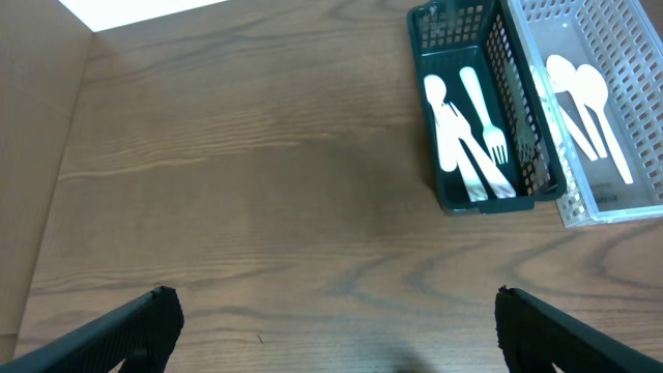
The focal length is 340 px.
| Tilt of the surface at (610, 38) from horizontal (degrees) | 86° |
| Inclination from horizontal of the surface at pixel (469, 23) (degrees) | 86° |
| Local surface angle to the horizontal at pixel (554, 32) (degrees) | 1° |
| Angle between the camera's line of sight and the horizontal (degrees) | 67° |
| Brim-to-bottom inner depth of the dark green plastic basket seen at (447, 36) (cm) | 8.1 cm |
